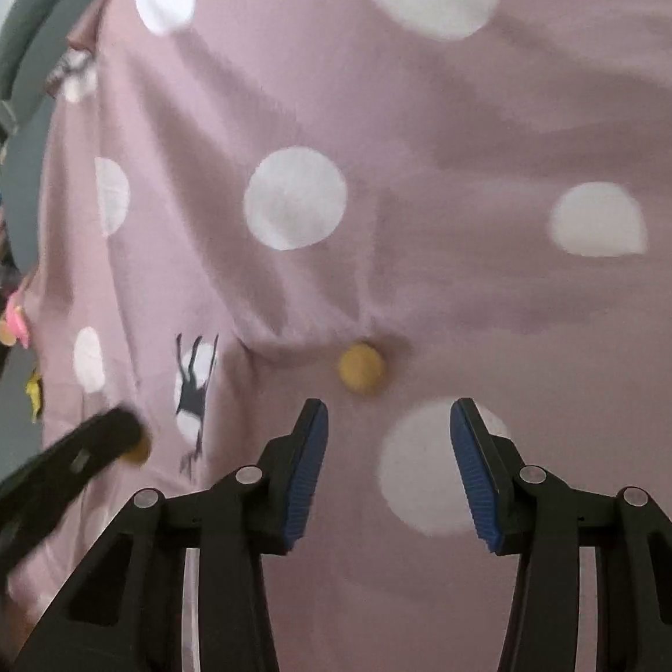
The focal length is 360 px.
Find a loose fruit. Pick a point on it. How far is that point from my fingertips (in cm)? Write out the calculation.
Where the fingertips would meet: at (391, 413), depth ≈ 12.9 cm
Loose fruit: at (363, 368), depth ≈ 19.3 cm
Ahead = object depth - fingertip depth = 19.3 - 12.9 = 6.4 cm
Right of the fingertips ≈ -1.5 cm
Down from the fingertips ≈ -0.7 cm
Total distance = √(ahead² + right² + down²) = √(6.4² + (-1.5)² + (-0.7)²) = 6.6 cm
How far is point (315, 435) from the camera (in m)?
0.101
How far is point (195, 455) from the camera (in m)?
0.208
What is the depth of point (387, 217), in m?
0.214
